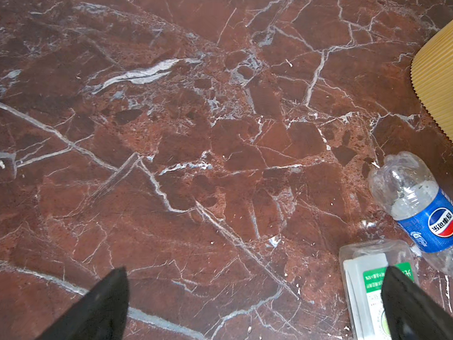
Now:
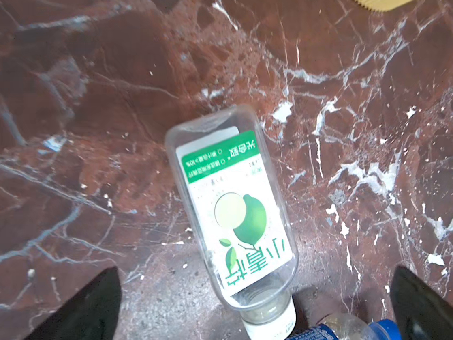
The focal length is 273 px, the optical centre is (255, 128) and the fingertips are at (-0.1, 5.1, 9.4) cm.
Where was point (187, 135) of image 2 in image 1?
[355, 253]
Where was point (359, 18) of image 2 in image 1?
out of view
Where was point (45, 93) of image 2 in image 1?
[274, 208]
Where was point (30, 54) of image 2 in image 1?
[269, 183]
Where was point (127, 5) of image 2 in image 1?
[322, 159]
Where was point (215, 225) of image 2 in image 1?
[381, 330]
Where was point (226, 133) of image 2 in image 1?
[378, 257]
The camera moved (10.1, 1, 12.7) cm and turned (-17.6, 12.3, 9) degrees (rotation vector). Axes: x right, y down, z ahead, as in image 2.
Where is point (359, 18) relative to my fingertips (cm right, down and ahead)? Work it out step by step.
Same point in image 1: out of view, so can't triangulate
Estimated depth ≈ 28.0 cm
Right of the camera ≈ 10.7 cm
Down from the camera ≈ -10.5 cm
Offset = (right, down, depth) - fingertips = (10.7, -10.5, 28.0) - (-0.1, 5.1, 9.4) = (10.8, -15.6, 18.6) cm
Is that point where the fingertips would close? no
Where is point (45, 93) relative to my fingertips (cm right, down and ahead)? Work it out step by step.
Same point in image 1: (274, 208)
Lens distortion: small
With the camera's turn undone = (274, 208) rotated by (17.6, -12.3, -9) degrees = (221, 123)
Shift in x = 221 - 45 = 176 px
Pixels from centre = 221 - 255 = -34 px
Depth = (focal length · move right - pixels from centre · move ahead) / shift = (273 · 10.1 - (-34) · 12.7) / 176 = (2757.3 - (-431.8)) / 176 = 3189.1 / 176 = 18.1 cm
Right of the camera = (x - centre x) · depth / focal length = (45 - 255) · 18.1 / 273 = -13.9 cm
Down from the camera = (y - centre y) · depth / focal length = (93 - 128) · 18.1 / 273 = -2.3 cm
Offset = (right, down, depth) - fingertips = (-13.9, -2.3, 18.1) - (-0.1, 5.1, 9.4) = (-13.8, -7.4, 8.7) cm
Is that point where the fingertips would close? no
